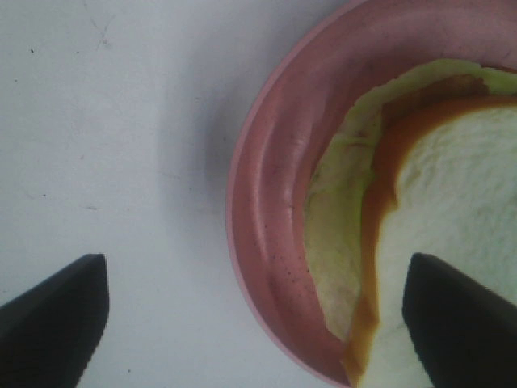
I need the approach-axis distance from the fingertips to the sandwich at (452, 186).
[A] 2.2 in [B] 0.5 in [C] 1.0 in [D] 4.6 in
A
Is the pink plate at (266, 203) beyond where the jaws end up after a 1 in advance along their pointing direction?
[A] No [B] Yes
B
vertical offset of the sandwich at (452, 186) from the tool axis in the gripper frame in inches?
Up 0.3 in.
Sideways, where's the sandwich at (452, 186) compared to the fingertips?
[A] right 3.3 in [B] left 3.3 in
A
